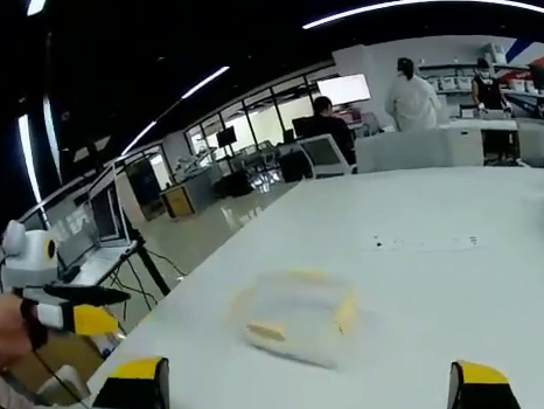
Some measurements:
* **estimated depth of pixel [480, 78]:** 217.0 centimeters
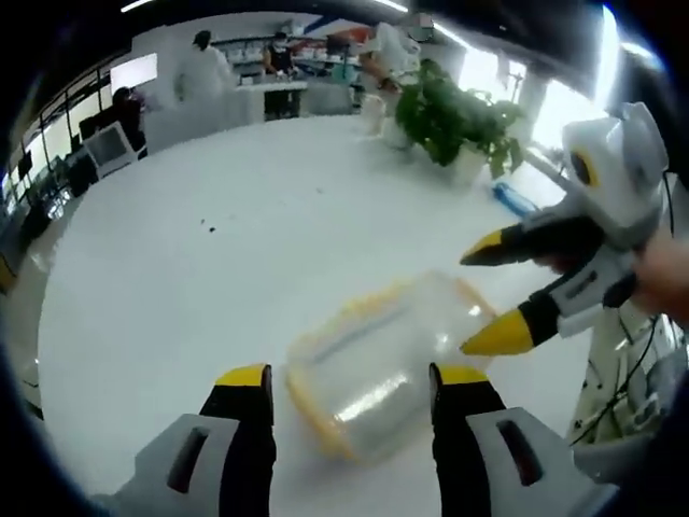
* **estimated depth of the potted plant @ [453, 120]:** 40.3 centimeters
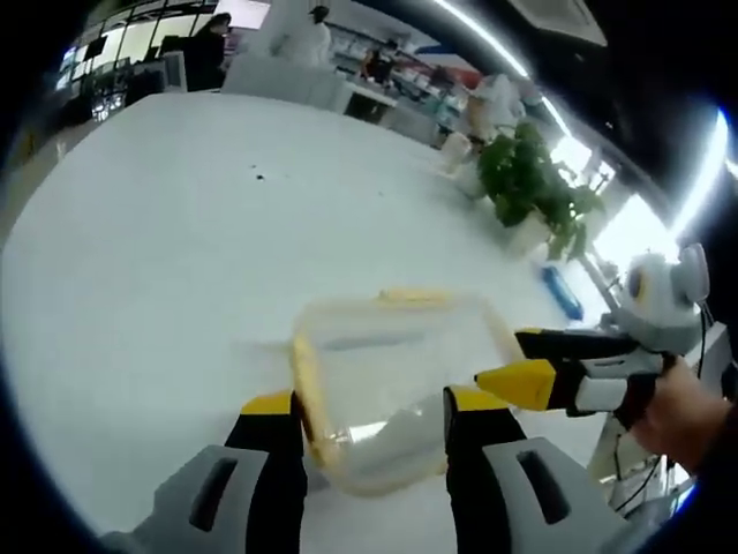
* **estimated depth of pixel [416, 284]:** 29.2 centimeters
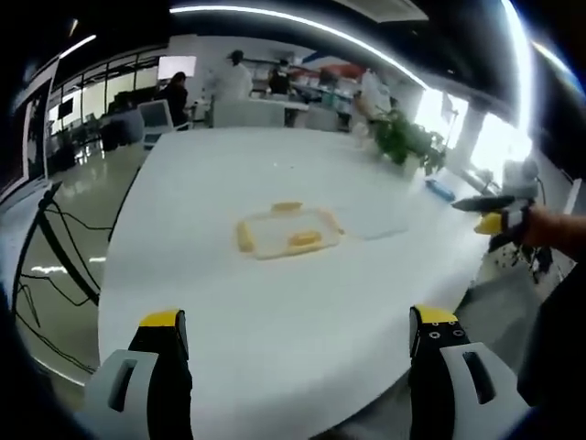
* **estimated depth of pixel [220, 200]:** 40.7 centimeters
